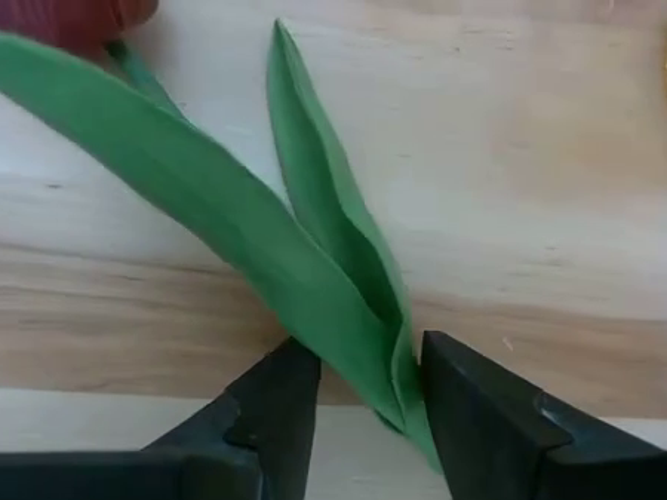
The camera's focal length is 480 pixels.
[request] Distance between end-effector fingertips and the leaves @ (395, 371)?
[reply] 7 millimetres
